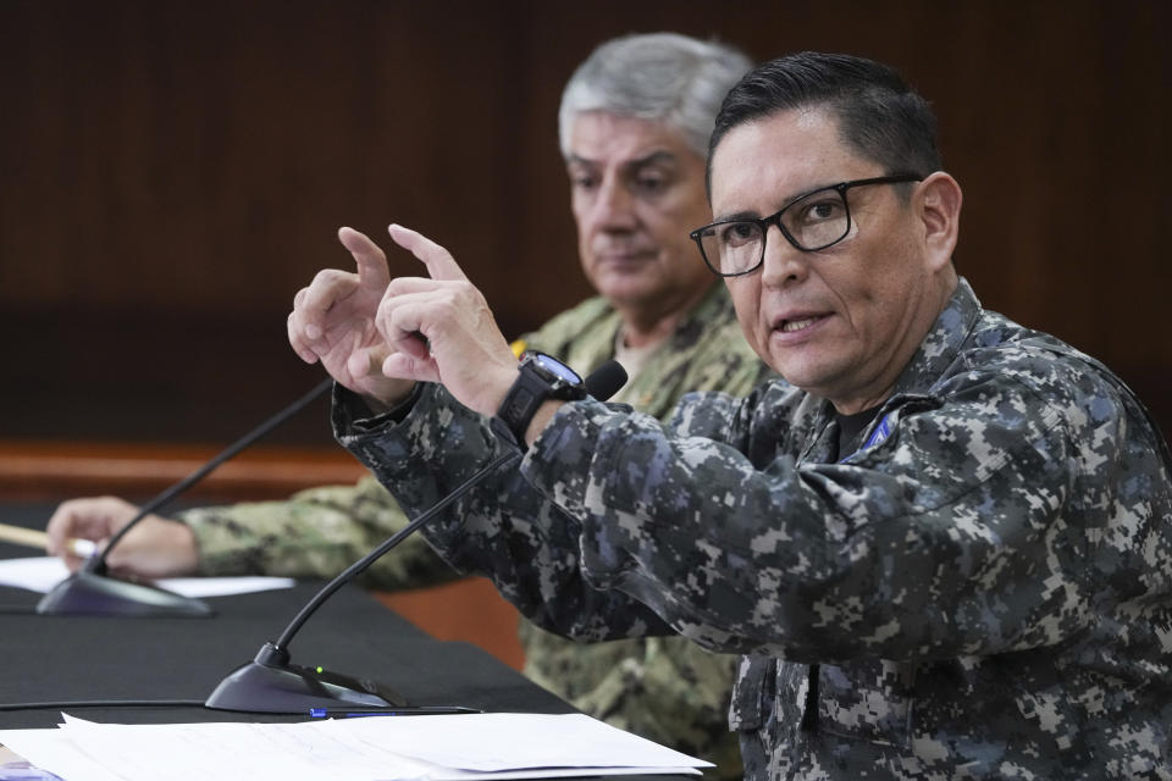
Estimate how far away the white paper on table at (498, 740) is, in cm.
411.5
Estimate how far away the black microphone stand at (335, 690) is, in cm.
421.4
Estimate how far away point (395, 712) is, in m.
4.20
